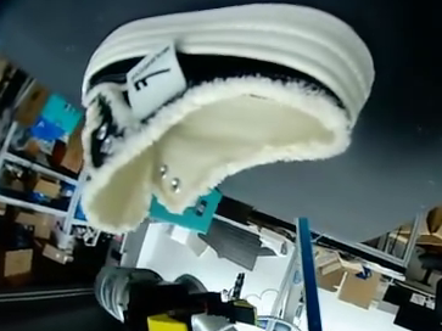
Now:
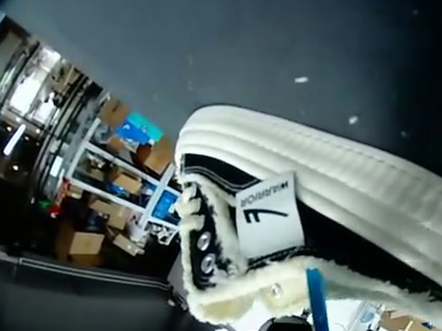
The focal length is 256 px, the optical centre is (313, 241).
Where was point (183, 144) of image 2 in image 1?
[89, 71]
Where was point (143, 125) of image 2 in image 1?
[56, 118]
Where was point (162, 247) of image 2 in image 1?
[89, 249]
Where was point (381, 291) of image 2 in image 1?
[257, 93]
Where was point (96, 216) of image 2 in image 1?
[22, 229]
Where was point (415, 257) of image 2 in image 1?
[287, 58]
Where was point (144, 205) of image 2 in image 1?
[65, 208]
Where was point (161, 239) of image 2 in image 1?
[87, 241]
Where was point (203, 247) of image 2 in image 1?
[102, 136]
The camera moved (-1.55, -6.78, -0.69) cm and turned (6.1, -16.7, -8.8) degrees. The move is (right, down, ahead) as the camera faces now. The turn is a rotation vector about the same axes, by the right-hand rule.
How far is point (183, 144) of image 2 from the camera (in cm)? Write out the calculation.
Match in image 1: (89, 71)
Lens distortion: too large to triangulate
Depth by eye ≈ 17.0 cm
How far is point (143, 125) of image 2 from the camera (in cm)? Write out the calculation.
Match in image 1: (56, 118)
Lens distortion: too large to triangulate
Depth by eye ≈ 107.7 cm
